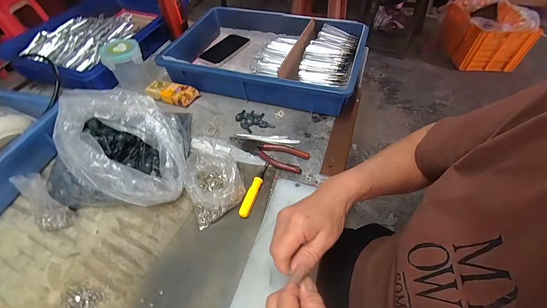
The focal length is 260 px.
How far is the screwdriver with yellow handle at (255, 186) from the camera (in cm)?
43.4
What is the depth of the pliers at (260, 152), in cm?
48.4
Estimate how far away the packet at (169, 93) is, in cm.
59.0
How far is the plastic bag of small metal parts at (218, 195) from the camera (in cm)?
42.1
